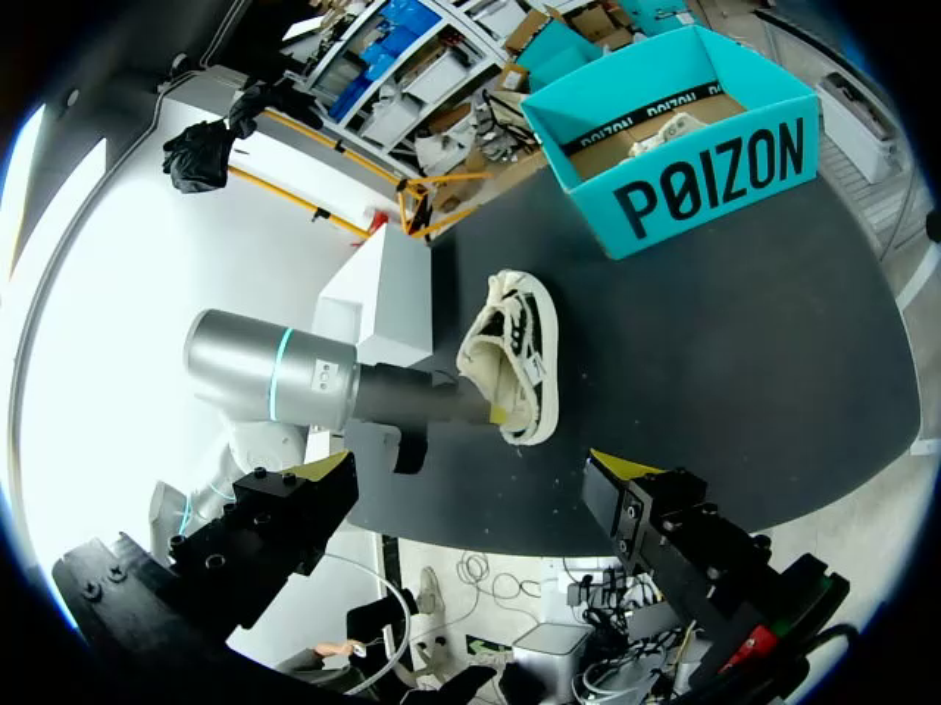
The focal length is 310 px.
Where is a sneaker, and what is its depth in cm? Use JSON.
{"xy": [507, 353], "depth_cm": 37.9}
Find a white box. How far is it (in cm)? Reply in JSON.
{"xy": [384, 125], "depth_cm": 169.1}
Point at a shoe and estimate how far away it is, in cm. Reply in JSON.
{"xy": [430, 601], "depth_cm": 130.9}
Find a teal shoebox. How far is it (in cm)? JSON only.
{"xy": [628, 194], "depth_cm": 28.7}
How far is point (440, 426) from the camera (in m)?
0.554
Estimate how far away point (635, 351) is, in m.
0.351
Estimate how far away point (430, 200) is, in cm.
223.4
